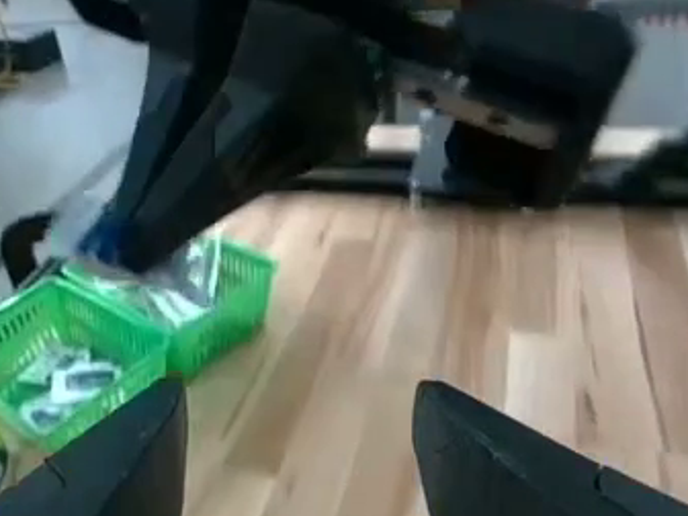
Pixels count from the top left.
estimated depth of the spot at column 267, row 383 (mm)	486
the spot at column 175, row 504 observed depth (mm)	92
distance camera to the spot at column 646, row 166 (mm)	646
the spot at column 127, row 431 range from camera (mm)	79
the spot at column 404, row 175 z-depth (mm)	723
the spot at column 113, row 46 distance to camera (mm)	4773
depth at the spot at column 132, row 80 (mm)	4067
